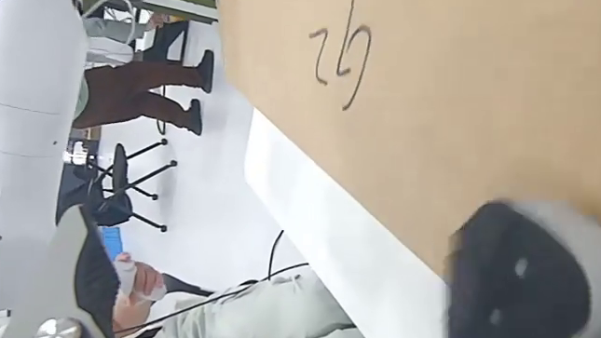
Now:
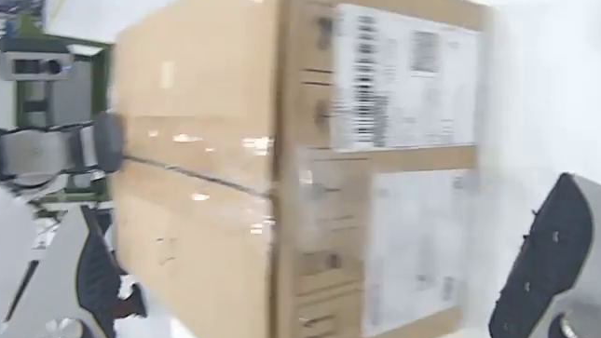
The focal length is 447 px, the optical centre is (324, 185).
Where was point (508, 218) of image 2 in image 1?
out of view
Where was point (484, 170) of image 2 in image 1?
out of view
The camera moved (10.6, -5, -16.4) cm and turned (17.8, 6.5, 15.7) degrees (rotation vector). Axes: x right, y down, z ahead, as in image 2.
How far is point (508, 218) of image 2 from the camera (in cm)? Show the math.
Same point in image 1: out of view, so can't triangulate
Estimated depth ≈ 29.8 cm
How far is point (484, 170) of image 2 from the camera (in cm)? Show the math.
Same point in image 1: out of view, so can't triangulate
Estimated depth ≈ 31.1 cm
